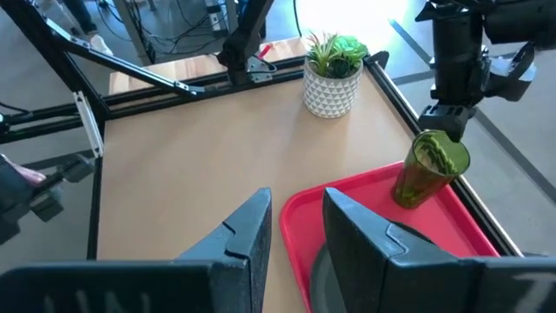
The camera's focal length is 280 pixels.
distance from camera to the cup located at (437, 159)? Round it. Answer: ~46 cm
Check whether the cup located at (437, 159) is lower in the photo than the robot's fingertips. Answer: no
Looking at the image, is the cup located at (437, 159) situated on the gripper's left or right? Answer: right
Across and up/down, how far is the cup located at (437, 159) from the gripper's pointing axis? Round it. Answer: 25 cm to the right and 11 cm down
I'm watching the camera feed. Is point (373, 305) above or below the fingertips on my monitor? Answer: below
